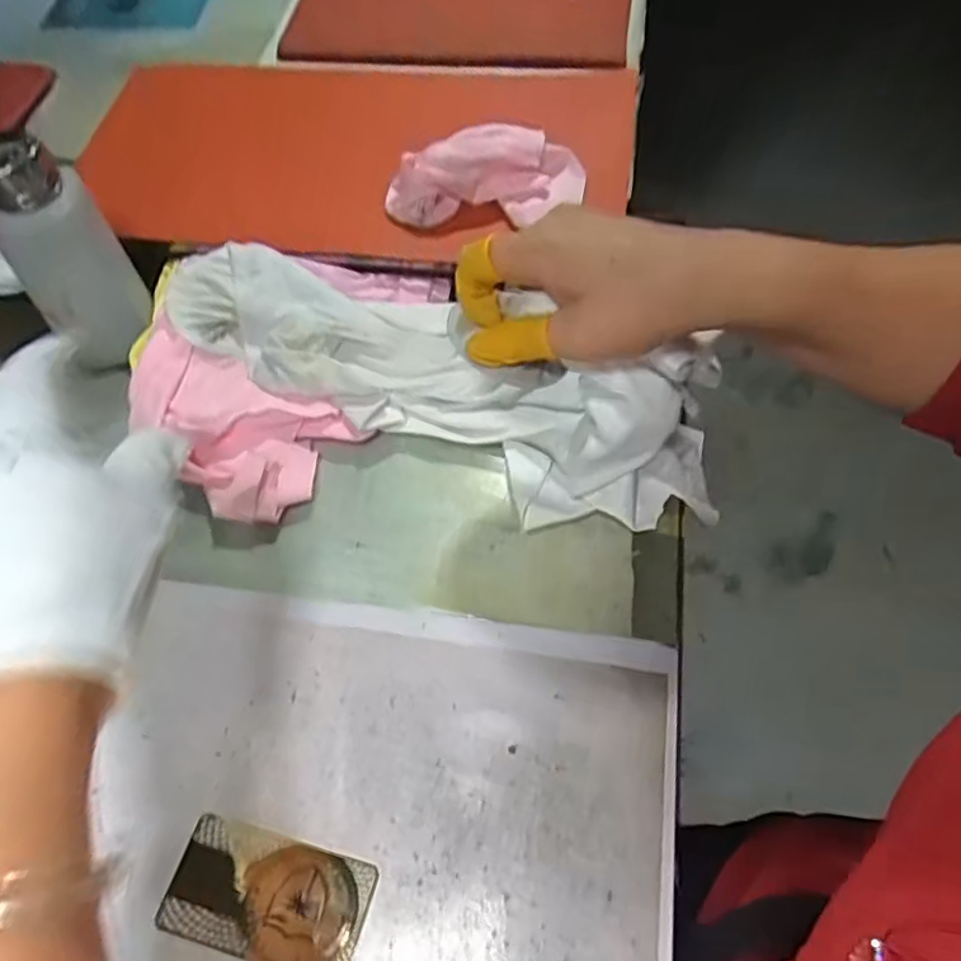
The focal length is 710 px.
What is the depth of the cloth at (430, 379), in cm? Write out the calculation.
Endpoints: (168, 316), (703, 442)
Physical span ≈ 31.4 cm
Span in the image = sqrt((703 - 168)^2 + (442 - 316)^2) = 550 px
Depth = focal length * physical span / span in the image = 710 * 31.4 / 550 = 40.5 cm
